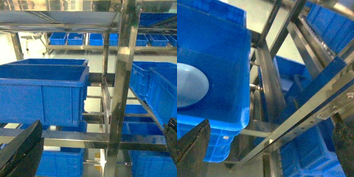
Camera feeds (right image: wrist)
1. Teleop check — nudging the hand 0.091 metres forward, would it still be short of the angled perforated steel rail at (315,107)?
Yes.
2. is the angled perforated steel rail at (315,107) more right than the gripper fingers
Yes.
